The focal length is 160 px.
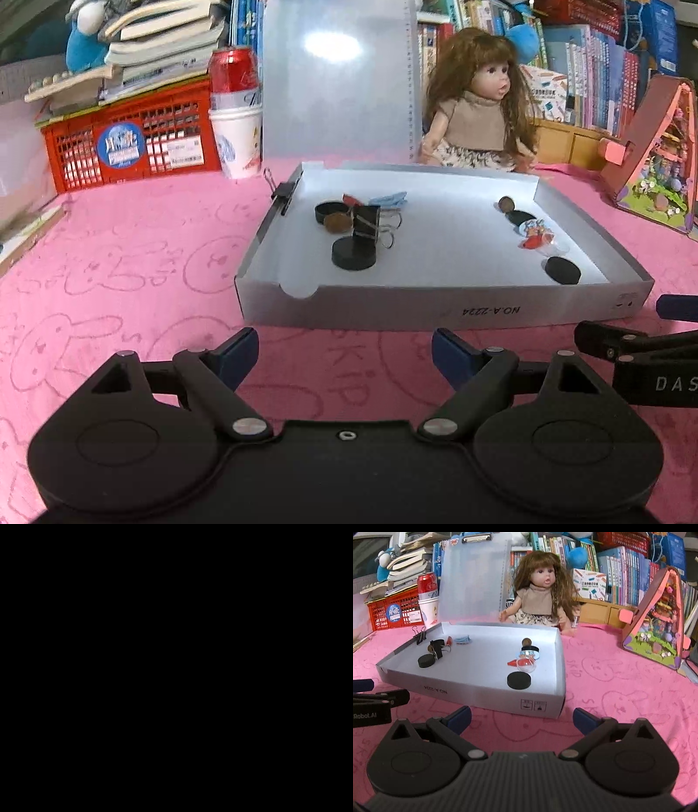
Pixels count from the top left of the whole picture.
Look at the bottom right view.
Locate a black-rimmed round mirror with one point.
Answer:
[530,650]

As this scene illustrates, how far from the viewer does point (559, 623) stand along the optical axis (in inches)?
15.73

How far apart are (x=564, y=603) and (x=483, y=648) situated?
24.9 cm

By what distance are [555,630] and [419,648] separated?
0.994 feet

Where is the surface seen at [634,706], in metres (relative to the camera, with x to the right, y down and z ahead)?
(0.160, 0.053, 0.187)

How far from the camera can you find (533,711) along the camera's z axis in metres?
0.168

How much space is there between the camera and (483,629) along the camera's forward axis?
36.2 centimetres

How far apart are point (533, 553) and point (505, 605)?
0.170 meters

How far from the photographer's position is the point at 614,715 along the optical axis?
17.7cm

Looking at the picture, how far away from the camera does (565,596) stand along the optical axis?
1.286ft

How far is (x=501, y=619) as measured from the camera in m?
0.409

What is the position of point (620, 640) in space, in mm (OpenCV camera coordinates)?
(279, -82, 400)

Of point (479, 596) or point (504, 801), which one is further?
point (479, 596)

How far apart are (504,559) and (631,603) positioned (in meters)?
0.475

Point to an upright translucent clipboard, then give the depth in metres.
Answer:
[474, 579], 0.411 metres

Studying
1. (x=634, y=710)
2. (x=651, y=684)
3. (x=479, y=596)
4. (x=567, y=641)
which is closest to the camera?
(x=634, y=710)

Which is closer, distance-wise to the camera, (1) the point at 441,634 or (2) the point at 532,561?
(2) the point at 532,561

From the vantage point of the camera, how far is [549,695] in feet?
0.503

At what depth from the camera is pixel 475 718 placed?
0.548 ft
